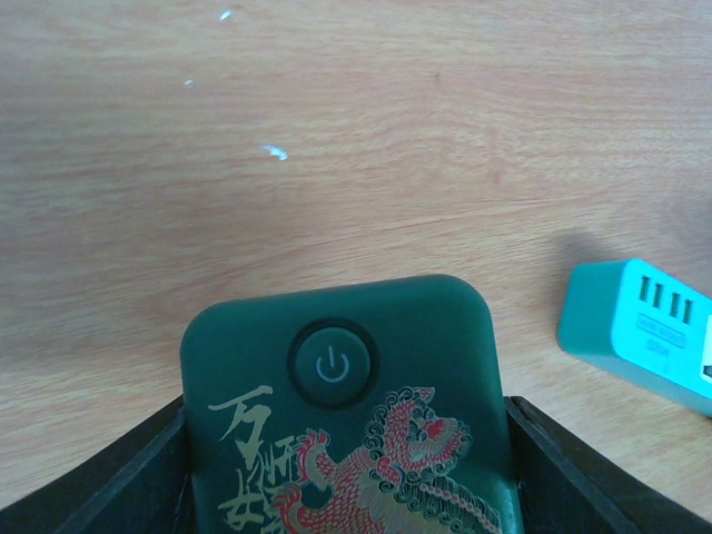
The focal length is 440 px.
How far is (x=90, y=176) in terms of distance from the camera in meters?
0.156

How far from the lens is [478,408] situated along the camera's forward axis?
73mm

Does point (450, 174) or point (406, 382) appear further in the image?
point (450, 174)

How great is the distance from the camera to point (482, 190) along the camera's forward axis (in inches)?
8.46

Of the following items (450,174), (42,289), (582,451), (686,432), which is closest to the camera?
(582,451)

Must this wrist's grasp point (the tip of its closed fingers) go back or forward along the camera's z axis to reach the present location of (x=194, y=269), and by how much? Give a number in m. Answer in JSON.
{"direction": "forward", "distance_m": 0.070}

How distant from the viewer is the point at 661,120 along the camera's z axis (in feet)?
0.877

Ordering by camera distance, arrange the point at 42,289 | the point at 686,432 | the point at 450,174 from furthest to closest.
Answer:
the point at 686,432 > the point at 450,174 > the point at 42,289

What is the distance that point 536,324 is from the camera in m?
0.218

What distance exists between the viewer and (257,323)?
7.5 cm

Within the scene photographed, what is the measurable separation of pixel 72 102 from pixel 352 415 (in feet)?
0.512

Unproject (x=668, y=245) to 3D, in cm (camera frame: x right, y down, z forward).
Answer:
(18.9, -1.1, 25.8)

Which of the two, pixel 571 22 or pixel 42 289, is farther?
pixel 571 22

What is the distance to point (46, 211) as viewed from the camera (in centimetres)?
15.0

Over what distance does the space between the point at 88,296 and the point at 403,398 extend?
129 millimetres

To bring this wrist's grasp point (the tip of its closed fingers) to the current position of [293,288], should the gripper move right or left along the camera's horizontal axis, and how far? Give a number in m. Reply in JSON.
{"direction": "left", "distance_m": 0.025}

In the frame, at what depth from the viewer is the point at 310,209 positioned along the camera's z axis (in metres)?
0.184

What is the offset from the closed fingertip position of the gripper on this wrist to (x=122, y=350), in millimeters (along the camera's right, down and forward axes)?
(-82, -3, 59)

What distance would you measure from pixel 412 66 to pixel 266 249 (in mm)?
114

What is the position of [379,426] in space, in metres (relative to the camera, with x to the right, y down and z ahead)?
(0.005, 0.027, 0.072)

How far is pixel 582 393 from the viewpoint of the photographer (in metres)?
0.224

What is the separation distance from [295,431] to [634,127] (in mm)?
280

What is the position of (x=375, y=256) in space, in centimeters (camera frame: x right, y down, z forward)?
(1.0, -0.3, 19.1)

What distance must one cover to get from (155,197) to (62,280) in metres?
0.043

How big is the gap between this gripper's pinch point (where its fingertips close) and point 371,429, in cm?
2.4
